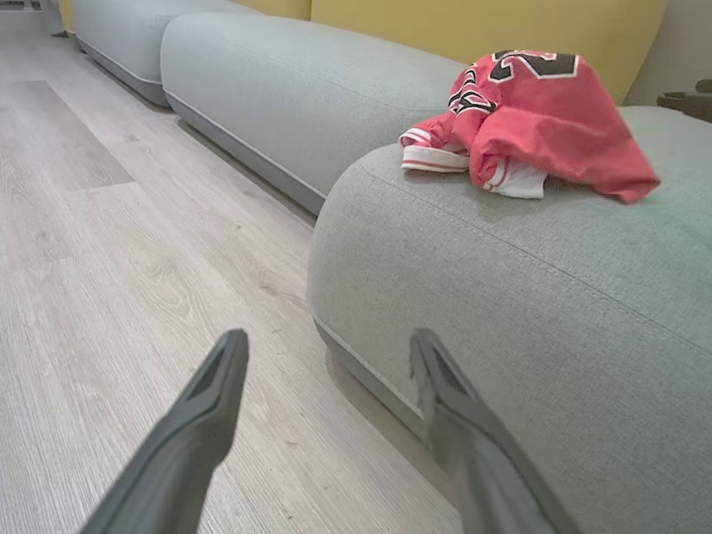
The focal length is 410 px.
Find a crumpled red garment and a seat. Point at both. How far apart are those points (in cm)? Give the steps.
Crumpled red garment: pixel (537, 127), depth ≈ 37.4 cm
Seat: pixel (605, 338), depth ≈ 32.4 cm
Offset in the image plane ≈ 19.0 cm
Depth offset = 37.4 - 32.4 = 5.0 cm
Total distance = sqrt(offset in the image plane^2 + depth offset^2) = sqrt(19.0^2 + 5.0^2) = 19.6 cm
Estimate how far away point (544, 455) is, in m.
0.369
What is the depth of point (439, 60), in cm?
106.7
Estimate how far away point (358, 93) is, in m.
0.799
